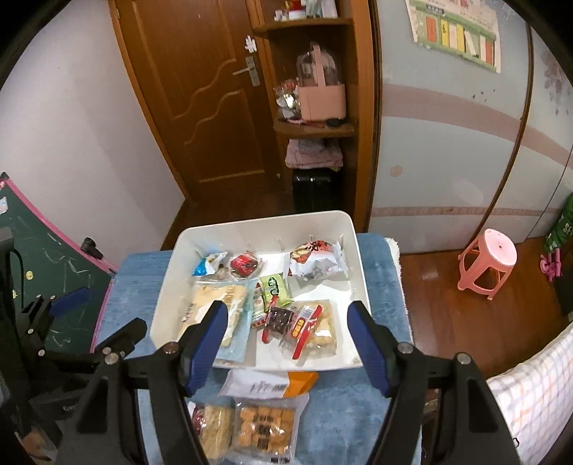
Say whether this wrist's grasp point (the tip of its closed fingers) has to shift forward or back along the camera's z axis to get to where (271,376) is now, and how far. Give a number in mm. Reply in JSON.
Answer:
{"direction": "forward", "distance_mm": 106}

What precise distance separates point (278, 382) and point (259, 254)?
0.850 feet

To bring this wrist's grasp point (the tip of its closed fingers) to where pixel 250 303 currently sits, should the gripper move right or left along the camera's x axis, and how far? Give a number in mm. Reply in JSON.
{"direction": "left", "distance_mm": 59}

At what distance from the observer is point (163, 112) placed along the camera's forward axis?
1095 millimetres

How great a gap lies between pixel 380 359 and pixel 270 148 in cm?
146.8

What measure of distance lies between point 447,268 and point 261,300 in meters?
1.197

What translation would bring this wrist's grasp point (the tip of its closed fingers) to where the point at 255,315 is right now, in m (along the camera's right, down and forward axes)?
(-0.052, 0.075, 0.210)

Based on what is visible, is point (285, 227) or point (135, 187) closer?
point (285, 227)

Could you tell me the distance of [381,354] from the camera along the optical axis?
0.223 ft

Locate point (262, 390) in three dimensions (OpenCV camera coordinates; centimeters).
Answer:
(-3.0, 17.6, 22.5)

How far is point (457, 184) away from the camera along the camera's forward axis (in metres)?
0.728

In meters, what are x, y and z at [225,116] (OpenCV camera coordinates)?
(-0.385, -0.821, 1.164)

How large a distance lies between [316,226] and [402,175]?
1.946ft

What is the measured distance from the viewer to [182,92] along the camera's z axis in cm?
100.2

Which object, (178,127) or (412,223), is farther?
(178,127)

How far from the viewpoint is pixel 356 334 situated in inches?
3.75

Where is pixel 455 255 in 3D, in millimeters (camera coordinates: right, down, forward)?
(1053, 59, 1070)

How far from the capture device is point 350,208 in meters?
0.958

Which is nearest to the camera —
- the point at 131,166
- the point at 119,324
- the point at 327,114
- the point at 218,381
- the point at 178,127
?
the point at 218,381

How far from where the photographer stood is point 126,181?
1022 millimetres

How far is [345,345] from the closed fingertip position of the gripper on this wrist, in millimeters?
226

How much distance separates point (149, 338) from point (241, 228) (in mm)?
296

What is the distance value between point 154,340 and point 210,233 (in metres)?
0.222

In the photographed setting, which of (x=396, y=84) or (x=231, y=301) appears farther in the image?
(x=396, y=84)

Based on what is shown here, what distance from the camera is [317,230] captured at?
39.0 centimetres

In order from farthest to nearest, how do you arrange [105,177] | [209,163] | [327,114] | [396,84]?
1. [209,163]
2. [105,177]
3. [327,114]
4. [396,84]

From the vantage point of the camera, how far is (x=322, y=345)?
286 mm
